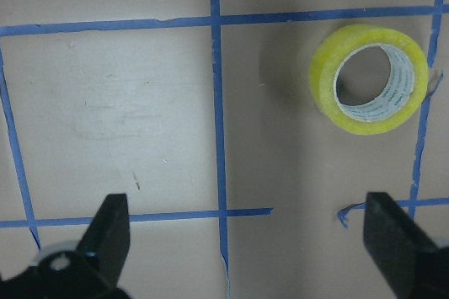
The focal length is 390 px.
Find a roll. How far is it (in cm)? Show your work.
Pixel: (400, 98)
Opposite edges: (309, 79), (428, 79)
Size in pixels = 428 - 309 = 119 px
True size ≈ 11.8 cm
Distance from the camera = focal length * true size / size in pixels = 390 * 11.8 / 119 = 38.7 cm
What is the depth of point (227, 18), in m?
0.422
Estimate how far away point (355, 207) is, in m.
0.496
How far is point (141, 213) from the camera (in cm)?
49.1
